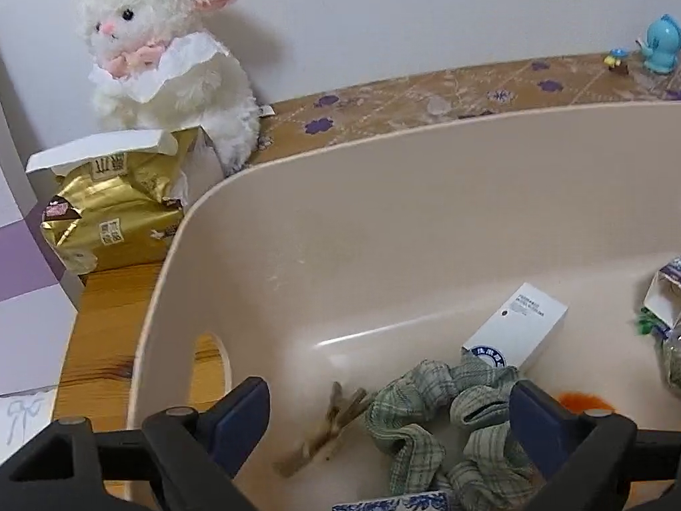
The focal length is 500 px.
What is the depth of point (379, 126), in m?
0.466
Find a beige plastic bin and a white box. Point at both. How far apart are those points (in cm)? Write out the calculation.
Beige plastic bin: at (390, 179), depth ~ 23.3 cm
White box: at (517, 326), depth ~ 26.0 cm
Gap across the image ~ 9.9 cm
Depth gap = 26.0 - 23.3 = 2.7 cm
Total distance = sqrt(gap across the image**2 + depth gap**2) = sqrt(9.9**2 + 2.7**2) = 10.3 cm
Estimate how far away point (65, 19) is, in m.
0.397
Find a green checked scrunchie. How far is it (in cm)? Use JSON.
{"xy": [443, 419], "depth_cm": 22.4}
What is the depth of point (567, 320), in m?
0.276
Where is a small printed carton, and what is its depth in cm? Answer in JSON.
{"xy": [673, 286], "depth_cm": 24.7}
